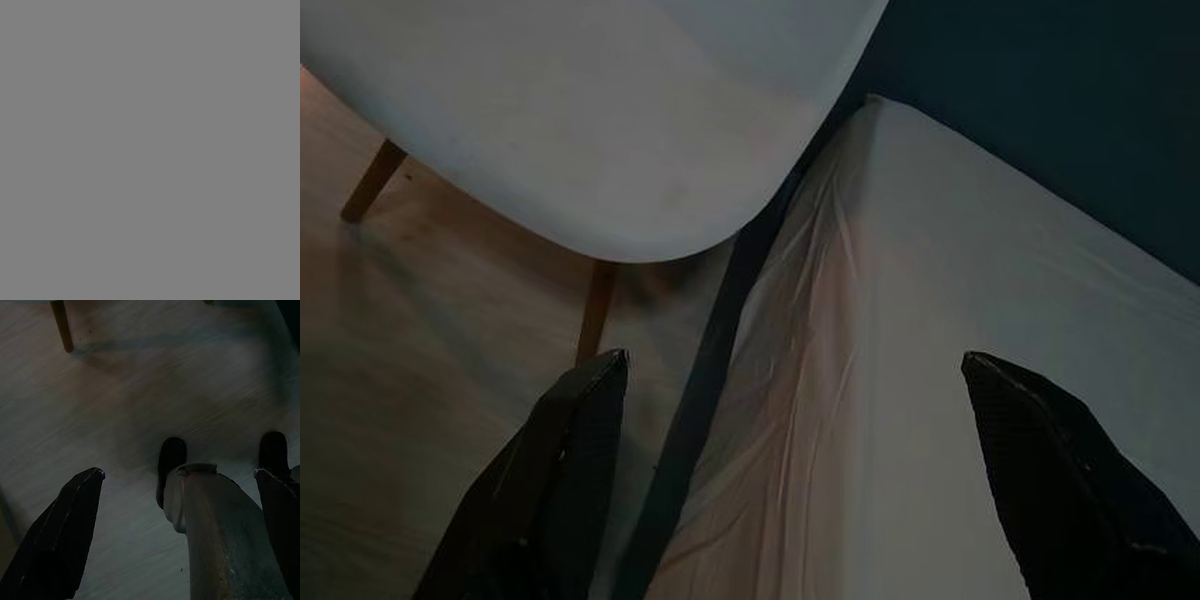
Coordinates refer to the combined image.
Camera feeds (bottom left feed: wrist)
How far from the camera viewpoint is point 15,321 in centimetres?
60.3

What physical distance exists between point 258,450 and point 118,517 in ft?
1.349

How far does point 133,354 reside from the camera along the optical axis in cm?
61.2

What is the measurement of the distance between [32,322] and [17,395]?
6.96 inches

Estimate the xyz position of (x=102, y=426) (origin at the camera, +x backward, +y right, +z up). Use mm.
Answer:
(-641, -119, 60)

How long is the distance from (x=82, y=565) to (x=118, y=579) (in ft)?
2.316

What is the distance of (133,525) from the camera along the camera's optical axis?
68.2 centimetres

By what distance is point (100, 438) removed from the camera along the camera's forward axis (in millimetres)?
647

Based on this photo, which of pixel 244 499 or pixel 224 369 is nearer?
pixel 244 499

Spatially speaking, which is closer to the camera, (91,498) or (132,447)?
(91,498)

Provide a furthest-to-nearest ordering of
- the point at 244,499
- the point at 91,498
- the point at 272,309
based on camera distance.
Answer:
the point at 272,309 > the point at 244,499 > the point at 91,498

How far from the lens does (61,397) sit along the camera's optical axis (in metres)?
0.630

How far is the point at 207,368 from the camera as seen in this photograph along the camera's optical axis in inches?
24.15

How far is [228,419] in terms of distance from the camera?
24.96 inches

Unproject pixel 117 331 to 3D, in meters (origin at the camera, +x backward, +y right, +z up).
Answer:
(-0.604, -0.079, 0.284)

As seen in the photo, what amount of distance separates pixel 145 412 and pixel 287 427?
36.8 centimetres

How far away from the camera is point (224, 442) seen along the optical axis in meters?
0.645
